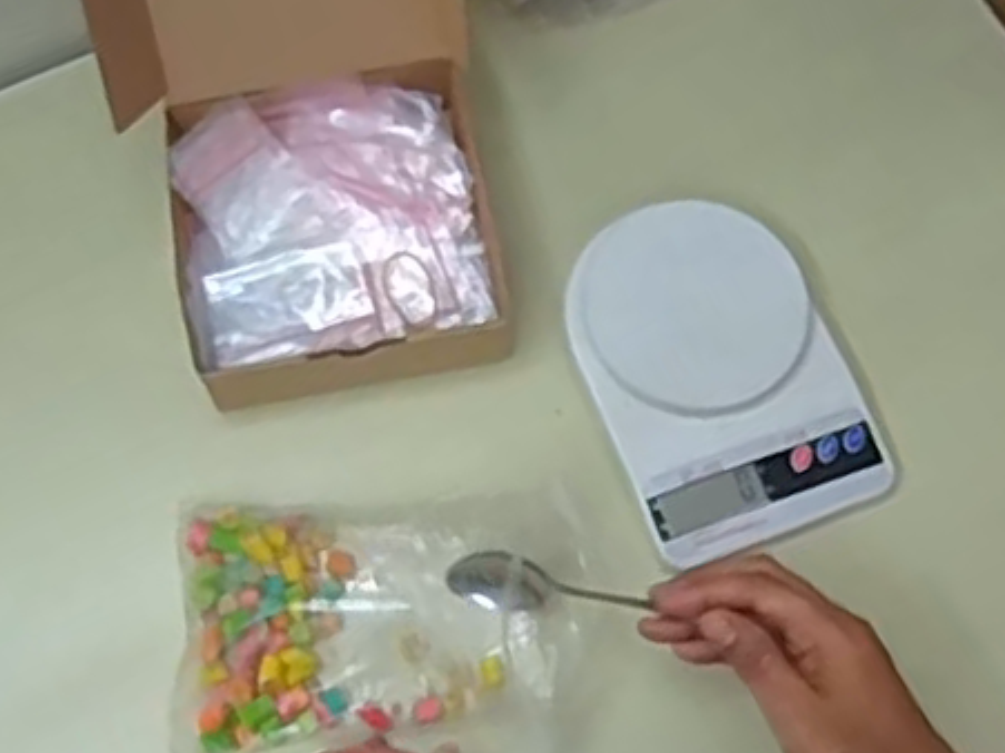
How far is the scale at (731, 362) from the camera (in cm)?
67.7
